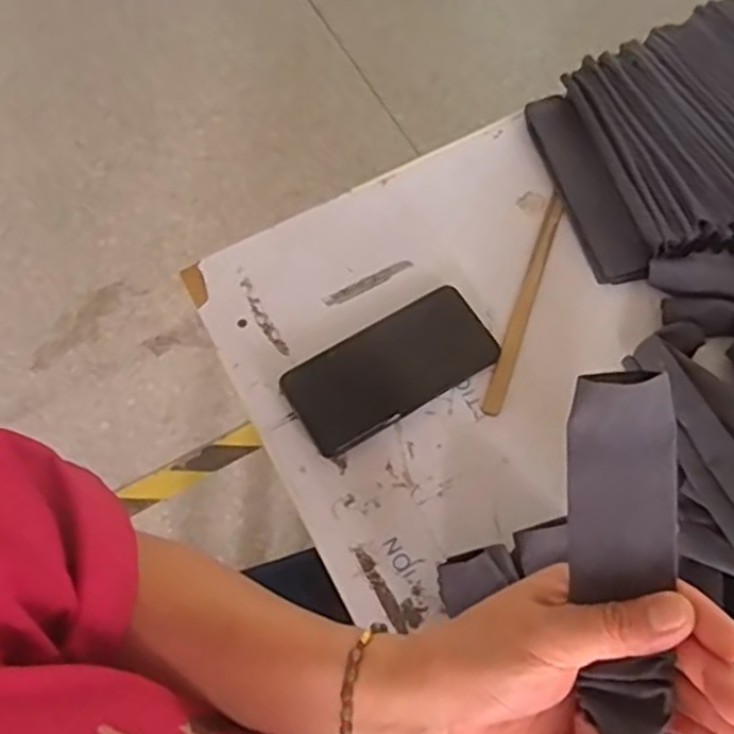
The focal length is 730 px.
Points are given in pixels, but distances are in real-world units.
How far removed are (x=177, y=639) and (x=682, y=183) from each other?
50.1 centimetres

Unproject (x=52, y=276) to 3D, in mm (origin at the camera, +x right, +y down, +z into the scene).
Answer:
(-659, -189, 1551)

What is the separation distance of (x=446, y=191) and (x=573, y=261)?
0.128 meters

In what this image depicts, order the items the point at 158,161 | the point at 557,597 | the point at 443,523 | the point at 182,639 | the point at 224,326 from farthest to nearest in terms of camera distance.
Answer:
1. the point at 158,161
2. the point at 224,326
3. the point at 443,523
4. the point at 182,639
5. the point at 557,597

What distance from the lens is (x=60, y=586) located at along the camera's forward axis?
0.331m

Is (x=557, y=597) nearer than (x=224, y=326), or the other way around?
(x=557, y=597)

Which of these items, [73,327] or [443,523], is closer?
[443,523]

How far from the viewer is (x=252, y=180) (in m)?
1.638

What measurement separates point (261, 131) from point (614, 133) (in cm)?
119.2

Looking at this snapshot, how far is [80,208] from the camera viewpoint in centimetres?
163.3

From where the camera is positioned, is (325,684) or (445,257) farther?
(445,257)

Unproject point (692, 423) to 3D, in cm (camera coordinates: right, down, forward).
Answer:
(23.3, 4.0, 51.3)

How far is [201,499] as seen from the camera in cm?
135.1

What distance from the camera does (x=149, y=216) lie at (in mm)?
1594

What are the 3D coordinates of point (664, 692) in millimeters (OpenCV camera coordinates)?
(121, 132, 291)

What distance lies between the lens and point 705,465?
50.1cm

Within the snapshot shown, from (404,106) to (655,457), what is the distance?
1516 millimetres

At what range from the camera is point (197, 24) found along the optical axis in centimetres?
181.6

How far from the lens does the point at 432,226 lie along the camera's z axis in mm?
638

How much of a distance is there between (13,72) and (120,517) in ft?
5.917

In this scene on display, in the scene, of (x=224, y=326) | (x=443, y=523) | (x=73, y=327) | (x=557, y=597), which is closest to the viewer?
(x=557, y=597)

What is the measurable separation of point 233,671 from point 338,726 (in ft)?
0.185

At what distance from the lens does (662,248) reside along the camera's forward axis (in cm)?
58.4
